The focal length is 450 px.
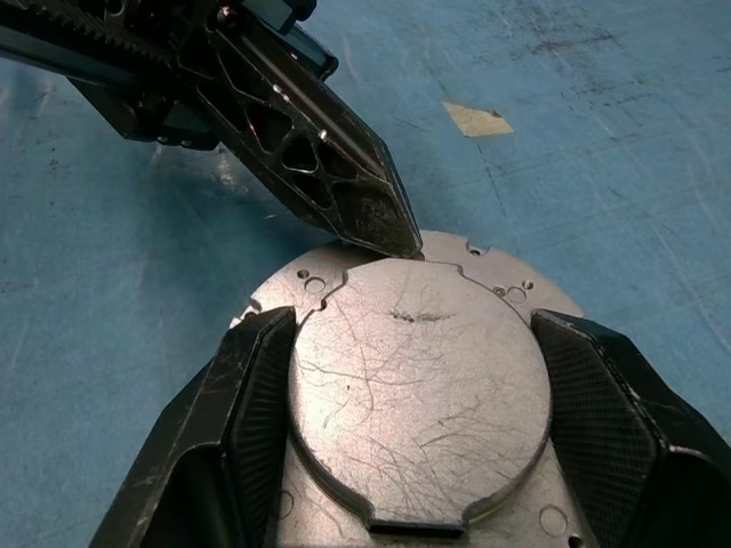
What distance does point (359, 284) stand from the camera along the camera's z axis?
0.099 metres

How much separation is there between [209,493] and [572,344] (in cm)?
6.5

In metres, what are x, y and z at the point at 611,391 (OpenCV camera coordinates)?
(0.039, 0.017, 0.070)

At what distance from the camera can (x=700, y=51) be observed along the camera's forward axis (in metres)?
0.239

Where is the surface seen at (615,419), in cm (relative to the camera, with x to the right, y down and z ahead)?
(3.9, 2.1, 6.8)

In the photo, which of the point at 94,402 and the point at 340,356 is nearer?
the point at 340,356

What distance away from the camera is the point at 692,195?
18.2 centimetres

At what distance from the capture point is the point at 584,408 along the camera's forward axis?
3.02 inches

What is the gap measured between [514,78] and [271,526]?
0.221 meters

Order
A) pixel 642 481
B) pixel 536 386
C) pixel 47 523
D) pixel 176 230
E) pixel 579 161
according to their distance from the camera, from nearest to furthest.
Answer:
pixel 642 481 < pixel 536 386 < pixel 47 523 < pixel 176 230 < pixel 579 161

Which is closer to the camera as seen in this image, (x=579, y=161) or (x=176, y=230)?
(x=176, y=230)

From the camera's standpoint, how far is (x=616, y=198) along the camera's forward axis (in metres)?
0.180

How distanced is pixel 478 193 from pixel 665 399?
123 mm

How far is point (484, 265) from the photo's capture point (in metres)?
0.112

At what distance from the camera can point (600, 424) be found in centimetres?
7.2

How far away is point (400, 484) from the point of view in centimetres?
7.4

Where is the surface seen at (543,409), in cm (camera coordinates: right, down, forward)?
(3.4, 2.4, 8.3)

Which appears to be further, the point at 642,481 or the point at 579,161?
the point at 579,161

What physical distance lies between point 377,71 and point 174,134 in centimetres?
13.1

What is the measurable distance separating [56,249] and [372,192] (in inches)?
4.68

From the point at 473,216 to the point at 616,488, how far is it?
11.9 centimetres

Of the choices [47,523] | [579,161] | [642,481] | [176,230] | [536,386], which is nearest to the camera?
[642,481]

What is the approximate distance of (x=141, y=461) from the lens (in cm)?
6.1
